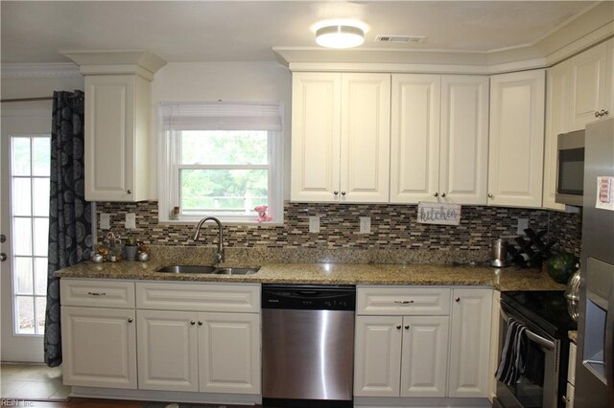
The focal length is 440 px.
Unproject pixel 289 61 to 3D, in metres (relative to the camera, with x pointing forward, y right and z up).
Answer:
(2.80, -0.11, 0.91)

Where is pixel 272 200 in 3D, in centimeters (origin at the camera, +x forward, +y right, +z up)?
(323, -25, 2)

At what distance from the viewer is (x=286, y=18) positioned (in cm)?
222

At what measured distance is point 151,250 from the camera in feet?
10.5

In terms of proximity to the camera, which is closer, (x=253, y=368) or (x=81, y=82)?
(x=253, y=368)

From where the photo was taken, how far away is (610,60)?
6.77 feet

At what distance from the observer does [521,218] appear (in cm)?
311

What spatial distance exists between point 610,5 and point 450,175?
3.96 feet

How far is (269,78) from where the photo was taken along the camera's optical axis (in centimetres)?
312

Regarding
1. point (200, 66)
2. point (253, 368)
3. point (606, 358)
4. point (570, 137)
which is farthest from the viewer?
point (200, 66)

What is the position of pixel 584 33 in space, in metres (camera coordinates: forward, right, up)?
(2.18, 1.38, 0.85)

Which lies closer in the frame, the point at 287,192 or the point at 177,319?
the point at 177,319

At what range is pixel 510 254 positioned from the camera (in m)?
3.04

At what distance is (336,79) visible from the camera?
9.23ft

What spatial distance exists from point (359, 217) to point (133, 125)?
5.45 ft

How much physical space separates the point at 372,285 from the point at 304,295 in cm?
41

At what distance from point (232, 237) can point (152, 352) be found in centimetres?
93

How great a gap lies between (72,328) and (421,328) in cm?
216

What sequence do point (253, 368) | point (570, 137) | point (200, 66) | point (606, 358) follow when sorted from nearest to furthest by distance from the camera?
point (606, 358)
point (570, 137)
point (253, 368)
point (200, 66)

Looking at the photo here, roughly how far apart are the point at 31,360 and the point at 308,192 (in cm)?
248

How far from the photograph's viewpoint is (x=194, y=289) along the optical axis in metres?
2.65

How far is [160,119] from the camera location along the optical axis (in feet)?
10.5
